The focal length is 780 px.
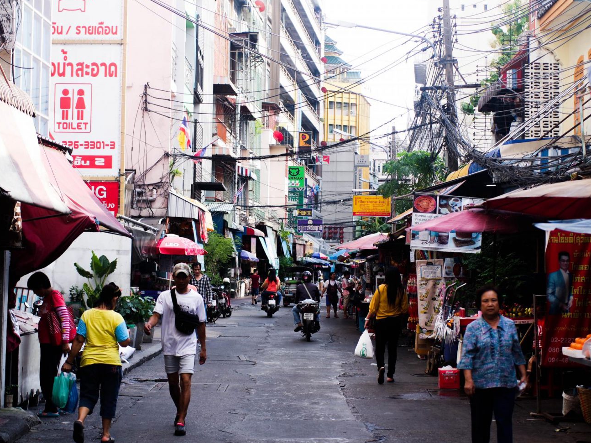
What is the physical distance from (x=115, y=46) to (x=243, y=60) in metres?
18.9

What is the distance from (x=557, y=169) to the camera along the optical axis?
13.0 metres

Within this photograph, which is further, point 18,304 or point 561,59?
point 561,59

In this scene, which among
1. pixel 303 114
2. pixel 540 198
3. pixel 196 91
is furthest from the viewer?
pixel 303 114

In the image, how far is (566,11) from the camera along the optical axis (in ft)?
57.4

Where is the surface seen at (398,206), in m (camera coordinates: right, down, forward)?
(3.97, -0.58, 30.12)

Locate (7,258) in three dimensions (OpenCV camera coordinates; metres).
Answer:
(-3.43, 0.44, 9.32)

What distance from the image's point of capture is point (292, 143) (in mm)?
64605

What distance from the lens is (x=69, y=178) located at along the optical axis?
33.3 ft

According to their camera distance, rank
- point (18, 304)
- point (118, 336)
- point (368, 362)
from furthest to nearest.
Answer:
point (368, 362) → point (18, 304) → point (118, 336)

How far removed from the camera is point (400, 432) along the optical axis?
28.5 feet

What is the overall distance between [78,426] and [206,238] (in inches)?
896

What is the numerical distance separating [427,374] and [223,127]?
26.4m

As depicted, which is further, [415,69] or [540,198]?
[415,69]

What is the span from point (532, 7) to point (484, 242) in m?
6.68

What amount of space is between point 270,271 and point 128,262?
14096 mm

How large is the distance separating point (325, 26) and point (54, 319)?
15.9m

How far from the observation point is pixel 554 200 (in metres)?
10.0

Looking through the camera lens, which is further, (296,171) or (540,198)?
(296,171)

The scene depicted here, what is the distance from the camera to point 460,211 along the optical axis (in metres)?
12.8

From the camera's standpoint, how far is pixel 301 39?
68.2 metres

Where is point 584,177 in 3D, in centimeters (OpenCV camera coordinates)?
(435, -66, 1180)

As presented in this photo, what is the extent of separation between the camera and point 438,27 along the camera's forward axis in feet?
66.4
